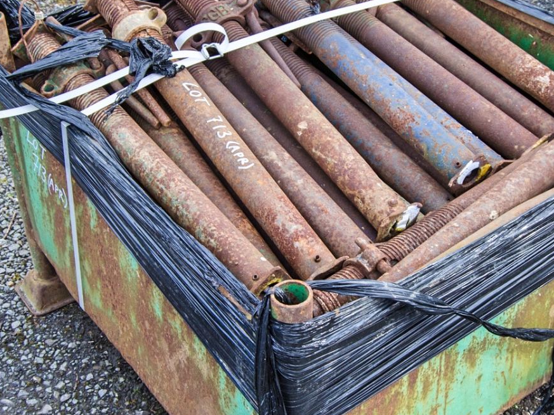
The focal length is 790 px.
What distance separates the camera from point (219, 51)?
2858 millimetres

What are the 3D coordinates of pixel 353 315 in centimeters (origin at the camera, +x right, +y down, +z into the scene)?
(18, 26, 190)

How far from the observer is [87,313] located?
3347mm

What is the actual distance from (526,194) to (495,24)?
122cm

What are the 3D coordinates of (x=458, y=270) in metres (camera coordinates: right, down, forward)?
(0.48, 0.17, 2.07)

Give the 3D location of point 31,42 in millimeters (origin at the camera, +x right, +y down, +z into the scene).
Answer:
(-901, -609, 2955)

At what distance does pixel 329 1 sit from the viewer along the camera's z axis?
10.5ft

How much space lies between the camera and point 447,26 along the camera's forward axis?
3.29 metres

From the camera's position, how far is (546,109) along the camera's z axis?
10.1ft

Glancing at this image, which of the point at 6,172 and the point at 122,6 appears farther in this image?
the point at 6,172

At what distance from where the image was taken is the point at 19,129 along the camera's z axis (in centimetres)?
301

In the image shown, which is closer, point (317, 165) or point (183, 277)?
point (183, 277)

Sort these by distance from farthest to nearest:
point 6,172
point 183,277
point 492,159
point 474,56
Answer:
point 6,172 > point 474,56 > point 492,159 > point 183,277

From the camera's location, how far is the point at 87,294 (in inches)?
122

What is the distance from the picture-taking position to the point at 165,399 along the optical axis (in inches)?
111

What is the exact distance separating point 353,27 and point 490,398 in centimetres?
156

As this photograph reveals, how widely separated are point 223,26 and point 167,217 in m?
1.14

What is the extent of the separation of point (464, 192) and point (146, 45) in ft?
3.95

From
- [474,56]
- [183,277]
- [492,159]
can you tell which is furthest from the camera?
[474,56]

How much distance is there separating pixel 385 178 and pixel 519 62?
755mm

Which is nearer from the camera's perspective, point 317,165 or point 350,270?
point 350,270

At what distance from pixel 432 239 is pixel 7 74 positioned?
1.57 metres

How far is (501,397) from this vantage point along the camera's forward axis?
8.95 feet
